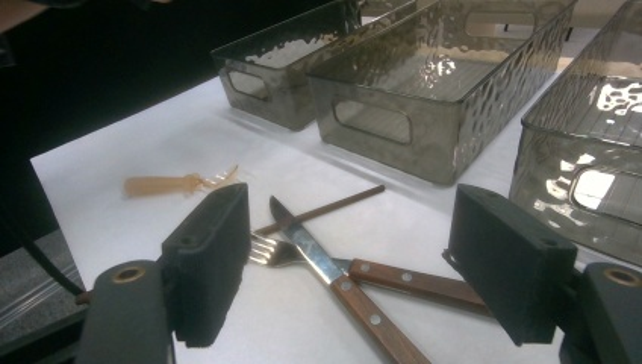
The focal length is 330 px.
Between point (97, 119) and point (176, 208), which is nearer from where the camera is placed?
point (176, 208)

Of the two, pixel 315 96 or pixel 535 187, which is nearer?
pixel 535 187

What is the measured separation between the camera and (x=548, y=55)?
1.105 feet

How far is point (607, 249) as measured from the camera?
192 millimetres

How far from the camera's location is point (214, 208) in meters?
0.085

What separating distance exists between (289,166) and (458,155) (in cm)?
15.8

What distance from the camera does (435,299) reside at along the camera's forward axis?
0.630 feet

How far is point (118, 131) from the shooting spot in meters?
0.473

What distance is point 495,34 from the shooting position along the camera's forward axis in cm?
41.5

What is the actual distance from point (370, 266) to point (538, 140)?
123 millimetres

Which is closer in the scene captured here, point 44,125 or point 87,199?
point 87,199

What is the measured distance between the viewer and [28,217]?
1.211 metres

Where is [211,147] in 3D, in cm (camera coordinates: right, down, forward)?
(-12.9, -4.0, 38.9)

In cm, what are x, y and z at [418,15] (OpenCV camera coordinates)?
(12.3, -20.8, 41.0)

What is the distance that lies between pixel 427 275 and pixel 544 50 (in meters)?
0.269

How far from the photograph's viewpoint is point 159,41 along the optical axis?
1086mm

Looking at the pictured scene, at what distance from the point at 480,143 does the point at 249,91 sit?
0.270m

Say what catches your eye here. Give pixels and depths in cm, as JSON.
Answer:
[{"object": "fork", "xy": [267, 249], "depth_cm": 25.0}, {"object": "wooden-handled knife", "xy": [326, 266], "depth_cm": 22.1}, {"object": "tan plastic utensil", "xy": [174, 184], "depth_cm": 33.8}]
